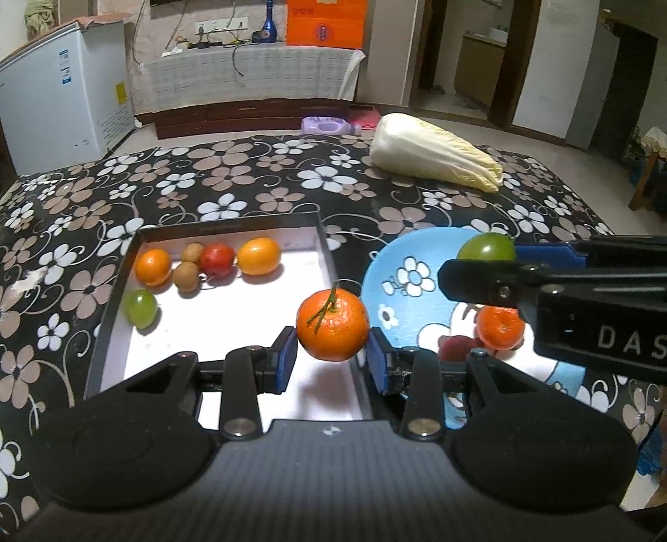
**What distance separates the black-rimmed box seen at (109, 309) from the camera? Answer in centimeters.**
Maybe 18.6 cm.

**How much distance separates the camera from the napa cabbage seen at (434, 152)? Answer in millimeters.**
The napa cabbage seen at (434, 152) sits about 383 mm away.

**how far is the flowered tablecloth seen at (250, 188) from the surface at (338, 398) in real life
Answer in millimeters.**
Somewhere around 282 mm.

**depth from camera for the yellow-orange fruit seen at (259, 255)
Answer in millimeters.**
That's 251 mm.

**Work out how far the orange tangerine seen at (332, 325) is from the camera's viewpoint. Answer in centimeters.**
Roughly 14.3 cm from the viewpoint.

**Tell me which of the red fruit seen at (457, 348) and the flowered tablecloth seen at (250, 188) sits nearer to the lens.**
the red fruit

